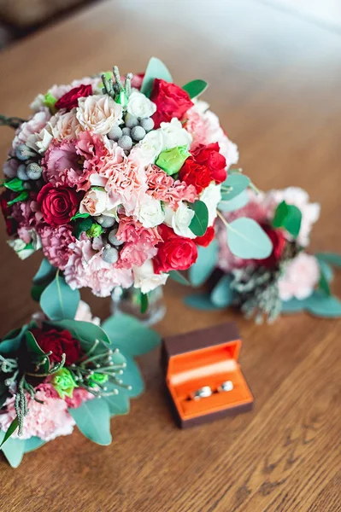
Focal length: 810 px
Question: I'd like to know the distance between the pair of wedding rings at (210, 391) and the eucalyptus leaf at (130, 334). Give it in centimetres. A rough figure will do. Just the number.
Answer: 8

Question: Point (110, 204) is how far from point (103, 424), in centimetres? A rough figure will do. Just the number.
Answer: 18

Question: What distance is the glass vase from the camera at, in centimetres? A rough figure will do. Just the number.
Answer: 75

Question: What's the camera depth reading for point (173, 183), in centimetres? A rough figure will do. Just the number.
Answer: 59

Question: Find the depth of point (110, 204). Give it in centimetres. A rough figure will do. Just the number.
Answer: 58

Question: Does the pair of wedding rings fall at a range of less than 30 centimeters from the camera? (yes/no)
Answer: no

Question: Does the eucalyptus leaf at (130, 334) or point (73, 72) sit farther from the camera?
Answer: point (73, 72)

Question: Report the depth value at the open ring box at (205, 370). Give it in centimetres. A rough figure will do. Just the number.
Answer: 69

